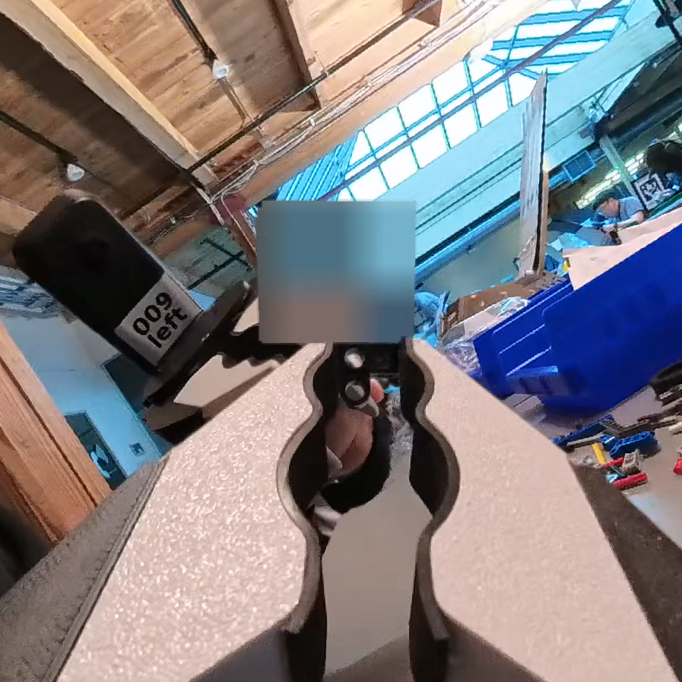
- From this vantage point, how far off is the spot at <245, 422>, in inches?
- Around 4.0 in.
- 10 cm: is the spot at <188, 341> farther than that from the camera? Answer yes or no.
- Yes.
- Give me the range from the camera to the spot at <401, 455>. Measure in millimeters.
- Around 939 mm.
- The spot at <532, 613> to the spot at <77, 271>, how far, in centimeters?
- Around 25.8 cm.
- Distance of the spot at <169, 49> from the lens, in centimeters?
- Around 428.5 cm.
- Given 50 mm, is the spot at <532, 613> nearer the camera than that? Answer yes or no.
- No.
